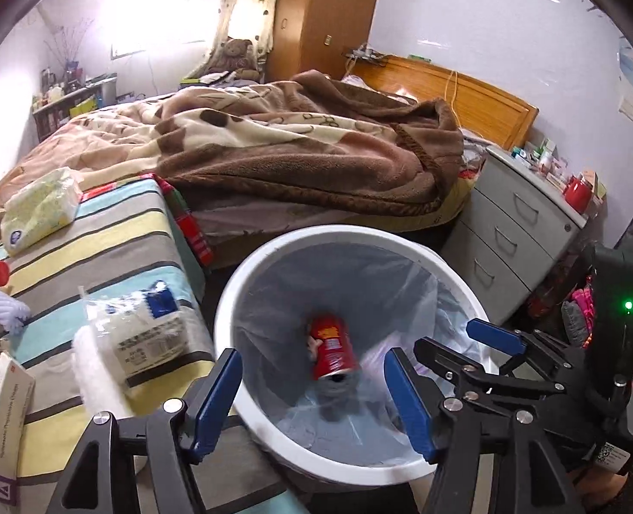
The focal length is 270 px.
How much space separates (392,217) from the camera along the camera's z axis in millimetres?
606

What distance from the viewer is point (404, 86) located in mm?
1313

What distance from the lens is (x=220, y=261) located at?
0.503 metres

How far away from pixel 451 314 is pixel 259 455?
22.5cm

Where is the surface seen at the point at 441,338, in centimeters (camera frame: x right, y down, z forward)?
(13.6, 8.6, 25.5)

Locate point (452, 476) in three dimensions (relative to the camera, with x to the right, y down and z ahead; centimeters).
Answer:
(3.2, 5.0, 3.9)

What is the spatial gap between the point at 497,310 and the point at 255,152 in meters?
0.909

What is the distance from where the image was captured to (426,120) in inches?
30.50

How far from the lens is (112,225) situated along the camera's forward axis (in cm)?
24.4

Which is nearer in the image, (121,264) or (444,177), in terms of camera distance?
(121,264)

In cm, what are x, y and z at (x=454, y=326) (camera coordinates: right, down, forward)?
(14.3, 6.9, 23.9)

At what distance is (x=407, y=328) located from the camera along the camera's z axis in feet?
0.956

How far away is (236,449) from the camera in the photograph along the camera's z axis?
11.9 centimetres

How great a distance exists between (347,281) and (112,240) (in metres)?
0.269

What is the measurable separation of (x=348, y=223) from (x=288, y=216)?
134 mm

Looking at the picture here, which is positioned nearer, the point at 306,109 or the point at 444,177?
the point at 444,177

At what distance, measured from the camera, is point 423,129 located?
69.9 cm

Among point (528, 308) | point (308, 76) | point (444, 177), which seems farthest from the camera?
point (308, 76)

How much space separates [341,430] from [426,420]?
20.4cm

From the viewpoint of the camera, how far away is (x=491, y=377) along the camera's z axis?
10.4 cm

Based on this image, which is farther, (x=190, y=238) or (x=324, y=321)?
(x=190, y=238)

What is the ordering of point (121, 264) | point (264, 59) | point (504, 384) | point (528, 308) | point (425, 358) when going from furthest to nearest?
point (264, 59)
point (528, 308)
point (121, 264)
point (425, 358)
point (504, 384)

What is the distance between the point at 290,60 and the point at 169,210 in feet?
6.284
